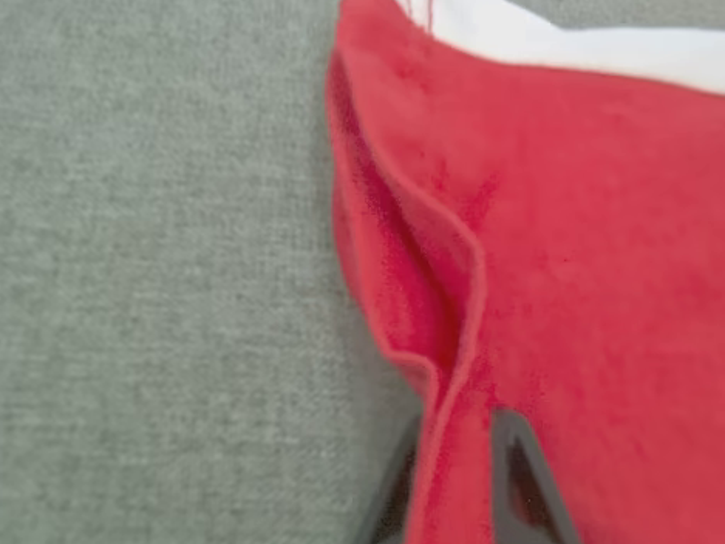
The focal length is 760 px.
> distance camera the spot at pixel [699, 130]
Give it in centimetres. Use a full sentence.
Measured from the camera, the spot at pixel [699, 130] is 15.7 cm away.
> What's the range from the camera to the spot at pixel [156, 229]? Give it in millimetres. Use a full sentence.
The spot at pixel [156, 229] has a depth from the camera of 123 mm.
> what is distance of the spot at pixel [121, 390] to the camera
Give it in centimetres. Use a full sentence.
The z-distance from the camera to the spot at pixel [121, 390] is 10.4 cm.
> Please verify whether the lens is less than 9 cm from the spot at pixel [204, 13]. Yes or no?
No
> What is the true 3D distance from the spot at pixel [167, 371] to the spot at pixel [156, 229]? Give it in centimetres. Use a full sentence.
The direct distance between the spot at pixel [167, 371] and the spot at pixel [156, 229] works out to 2.6 cm.
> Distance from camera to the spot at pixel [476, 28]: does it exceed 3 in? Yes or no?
Yes
